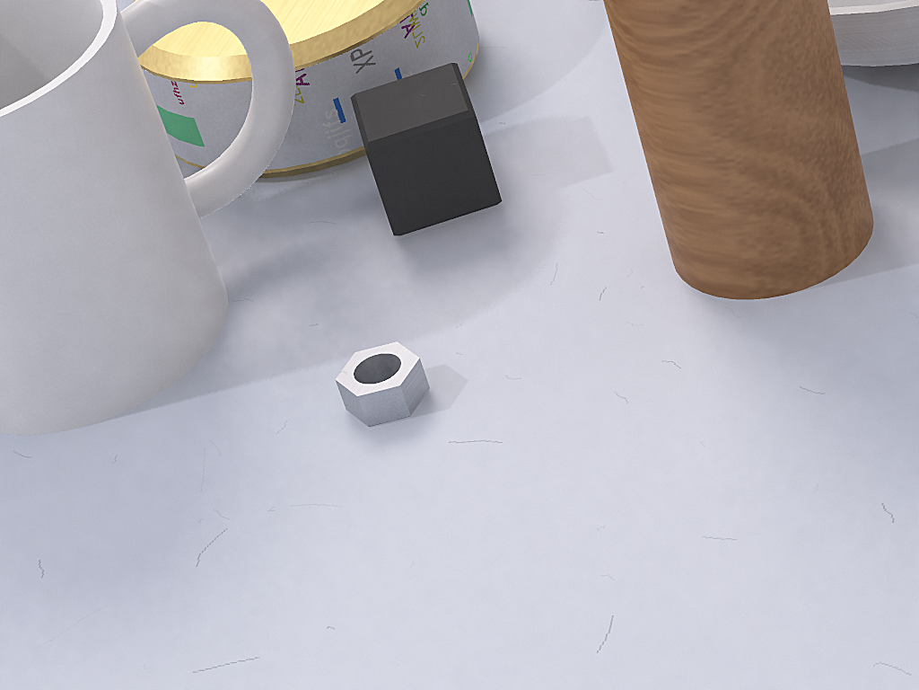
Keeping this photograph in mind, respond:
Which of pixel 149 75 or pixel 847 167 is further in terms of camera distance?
pixel 149 75

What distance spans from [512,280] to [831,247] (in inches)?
2.92

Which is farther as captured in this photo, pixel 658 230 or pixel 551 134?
pixel 551 134

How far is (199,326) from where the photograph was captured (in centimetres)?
60.9

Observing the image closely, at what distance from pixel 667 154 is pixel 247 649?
0.133 m

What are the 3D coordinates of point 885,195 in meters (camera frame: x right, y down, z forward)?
(0.092, -0.032, 0.592)

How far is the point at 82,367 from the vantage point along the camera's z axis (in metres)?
0.593

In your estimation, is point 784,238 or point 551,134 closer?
point 784,238

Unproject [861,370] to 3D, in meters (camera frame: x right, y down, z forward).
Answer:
(0.080, 0.005, 0.545)

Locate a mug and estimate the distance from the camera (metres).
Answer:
(112, 205), 0.581 metres

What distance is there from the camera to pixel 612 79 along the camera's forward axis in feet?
2.170

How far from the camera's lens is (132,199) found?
0.585m

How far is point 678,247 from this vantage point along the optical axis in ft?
1.898

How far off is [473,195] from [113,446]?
10.2 cm

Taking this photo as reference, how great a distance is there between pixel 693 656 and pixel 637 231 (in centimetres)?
14.0

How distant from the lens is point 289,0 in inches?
26.05

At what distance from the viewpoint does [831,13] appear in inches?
23.27

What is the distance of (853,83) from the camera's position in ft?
2.072
